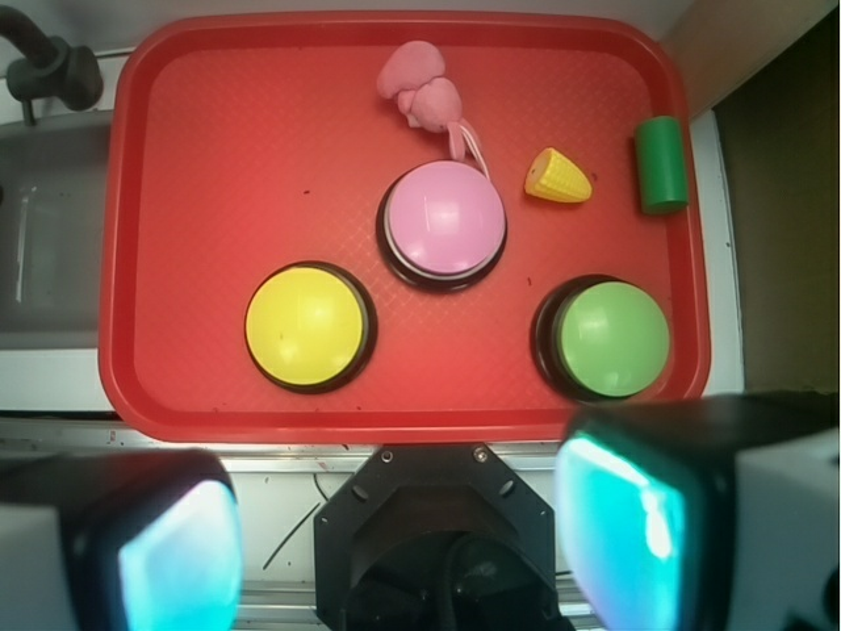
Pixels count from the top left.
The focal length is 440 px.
**Question:** Toward which side of the frame must the pink-topped button be moved to get to the green cylinder? Pick left or right.
[A] left
[B] right
**Answer:** B

**Question:** At a 2 inches opening, is the green cylinder too wide for the gripper fingers?
[A] No
[B] Yes
**Answer:** A

